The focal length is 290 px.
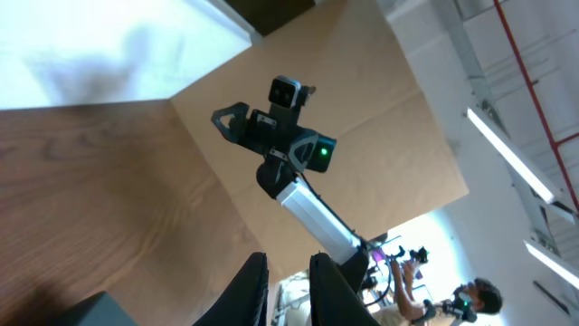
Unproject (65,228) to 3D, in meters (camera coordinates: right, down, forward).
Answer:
(-0.381, 0.109, 0.489)

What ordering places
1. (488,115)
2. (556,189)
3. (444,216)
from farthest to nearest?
(444,216), (488,115), (556,189)

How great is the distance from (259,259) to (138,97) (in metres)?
0.893

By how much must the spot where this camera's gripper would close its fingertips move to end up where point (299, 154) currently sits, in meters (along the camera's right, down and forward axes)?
(0.013, -0.048, 0.359)

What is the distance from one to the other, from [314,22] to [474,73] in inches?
108.75

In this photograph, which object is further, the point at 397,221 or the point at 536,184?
the point at 536,184

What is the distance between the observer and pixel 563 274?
298.1cm

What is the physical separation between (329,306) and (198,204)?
883 mm

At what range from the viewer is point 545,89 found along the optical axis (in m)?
2.626

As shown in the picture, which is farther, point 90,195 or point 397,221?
point 397,221

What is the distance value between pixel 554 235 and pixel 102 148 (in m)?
4.234

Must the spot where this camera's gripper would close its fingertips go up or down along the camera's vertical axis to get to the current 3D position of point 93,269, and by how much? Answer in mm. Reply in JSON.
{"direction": "down", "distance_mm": 148}

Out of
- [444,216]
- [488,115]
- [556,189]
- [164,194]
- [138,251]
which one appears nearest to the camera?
[138,251]

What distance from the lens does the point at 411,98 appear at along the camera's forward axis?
96.5 cm

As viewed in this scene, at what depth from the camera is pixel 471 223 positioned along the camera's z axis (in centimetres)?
363.4

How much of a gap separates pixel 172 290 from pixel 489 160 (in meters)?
3.818

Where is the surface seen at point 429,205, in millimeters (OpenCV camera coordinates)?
(494, 149, 1053)

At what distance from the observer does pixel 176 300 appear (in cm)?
63.4

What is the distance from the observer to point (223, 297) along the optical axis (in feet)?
0.211

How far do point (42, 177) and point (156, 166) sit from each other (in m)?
0.305

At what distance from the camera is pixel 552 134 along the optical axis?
2690 mm

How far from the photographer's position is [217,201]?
1009 mm

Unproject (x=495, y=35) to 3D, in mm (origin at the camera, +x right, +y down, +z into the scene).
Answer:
(1830, -1150, 2617)

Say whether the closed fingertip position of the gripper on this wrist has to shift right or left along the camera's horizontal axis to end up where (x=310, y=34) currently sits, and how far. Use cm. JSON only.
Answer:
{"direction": "right", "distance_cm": 6.2}

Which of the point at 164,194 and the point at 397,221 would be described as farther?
the point at 397,221

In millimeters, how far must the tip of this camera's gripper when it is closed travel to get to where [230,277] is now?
842

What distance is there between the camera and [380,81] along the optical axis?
3.147 ft
